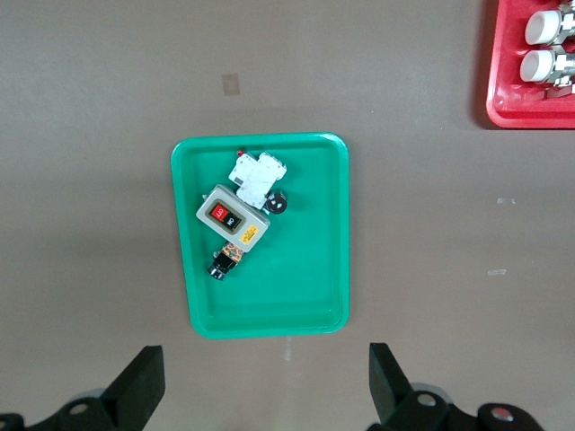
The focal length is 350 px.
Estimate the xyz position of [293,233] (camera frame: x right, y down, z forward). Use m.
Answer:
(0.005, 0.024, 0.574)

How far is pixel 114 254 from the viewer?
578 mm

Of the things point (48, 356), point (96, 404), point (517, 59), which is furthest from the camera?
point (48, 356)

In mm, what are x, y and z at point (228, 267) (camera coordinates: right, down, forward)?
(-99, 76, 557)

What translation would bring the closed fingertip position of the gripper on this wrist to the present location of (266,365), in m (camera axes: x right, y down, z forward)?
(-0.034, 0.206, 0.474)

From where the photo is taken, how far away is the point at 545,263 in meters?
0.598

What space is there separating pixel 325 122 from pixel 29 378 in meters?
0.701

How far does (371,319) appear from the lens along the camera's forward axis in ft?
2.030

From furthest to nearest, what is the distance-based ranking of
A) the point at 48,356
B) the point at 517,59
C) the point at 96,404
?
the point at 48,356 → the point at 517,59 → the point at 96,404

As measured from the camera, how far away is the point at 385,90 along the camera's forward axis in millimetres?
520

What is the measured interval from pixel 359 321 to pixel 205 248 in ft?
0.982

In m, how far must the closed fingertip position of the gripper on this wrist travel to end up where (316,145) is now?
0.408

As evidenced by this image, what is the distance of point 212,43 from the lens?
499 millimetres

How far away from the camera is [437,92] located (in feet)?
1.714

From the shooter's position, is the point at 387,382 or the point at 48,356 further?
the point at 48,356

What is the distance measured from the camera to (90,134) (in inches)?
20.79

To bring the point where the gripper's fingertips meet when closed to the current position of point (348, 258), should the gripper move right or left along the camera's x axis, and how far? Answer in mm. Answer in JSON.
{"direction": "right", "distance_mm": 103}

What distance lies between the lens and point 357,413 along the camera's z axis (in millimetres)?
671

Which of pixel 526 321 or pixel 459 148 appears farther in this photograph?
pixel 526 321

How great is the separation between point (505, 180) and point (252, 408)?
23.84 inches

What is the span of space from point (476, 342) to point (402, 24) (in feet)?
1.824

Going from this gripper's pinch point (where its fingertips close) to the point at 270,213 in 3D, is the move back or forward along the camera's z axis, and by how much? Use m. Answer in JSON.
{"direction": "forward", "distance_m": 0.399}

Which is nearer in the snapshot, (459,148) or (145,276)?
(459,148)

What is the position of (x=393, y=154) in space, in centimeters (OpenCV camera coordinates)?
(16.1, -10.1, 54.6)

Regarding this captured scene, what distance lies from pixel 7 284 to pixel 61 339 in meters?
0.131

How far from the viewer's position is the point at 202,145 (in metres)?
0.513

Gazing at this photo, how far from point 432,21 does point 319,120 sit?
21.3cm
